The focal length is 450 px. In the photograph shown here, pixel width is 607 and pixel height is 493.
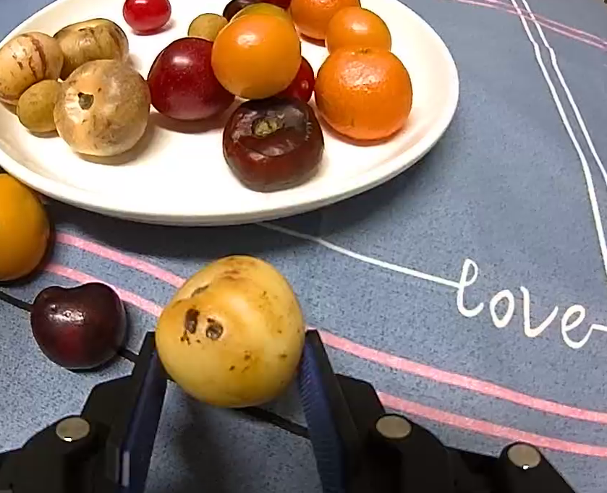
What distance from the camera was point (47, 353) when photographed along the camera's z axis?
12.4cm

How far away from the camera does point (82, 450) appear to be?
0.220ft

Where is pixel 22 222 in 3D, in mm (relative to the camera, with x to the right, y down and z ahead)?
(-102, -8, 139)

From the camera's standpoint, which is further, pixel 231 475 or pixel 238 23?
pixel 238 23

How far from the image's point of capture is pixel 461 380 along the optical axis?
0.143m

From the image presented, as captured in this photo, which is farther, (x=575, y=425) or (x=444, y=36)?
(x=444, y=36)

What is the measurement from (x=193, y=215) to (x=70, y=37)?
0.471 feet

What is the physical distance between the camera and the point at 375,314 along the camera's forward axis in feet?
0.517

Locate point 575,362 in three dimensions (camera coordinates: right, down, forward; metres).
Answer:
(0.109, 0.045, 0.148)

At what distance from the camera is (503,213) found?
0.188 meters

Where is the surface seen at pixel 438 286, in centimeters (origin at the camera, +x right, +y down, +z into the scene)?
(5.2, 1.5, 16.5)

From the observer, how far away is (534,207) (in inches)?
7.50

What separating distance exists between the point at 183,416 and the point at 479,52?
279 mm

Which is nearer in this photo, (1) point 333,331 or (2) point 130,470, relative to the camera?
(2) point 130,470

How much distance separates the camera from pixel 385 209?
0.186 metres

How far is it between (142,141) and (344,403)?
15.5 centimetres

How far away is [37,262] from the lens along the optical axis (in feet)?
0.486

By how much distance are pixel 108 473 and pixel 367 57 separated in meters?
0.180

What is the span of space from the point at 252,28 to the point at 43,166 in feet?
0.358

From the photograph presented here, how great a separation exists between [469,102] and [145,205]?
0.623 feet

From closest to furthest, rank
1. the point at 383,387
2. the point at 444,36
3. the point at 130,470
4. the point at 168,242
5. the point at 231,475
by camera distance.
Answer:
the point at 130,470
the point at 231,475
the point at 383,387
the point at 168,242
the point at 444,36

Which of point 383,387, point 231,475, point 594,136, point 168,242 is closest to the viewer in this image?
point 231,475

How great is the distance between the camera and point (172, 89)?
17.6cm
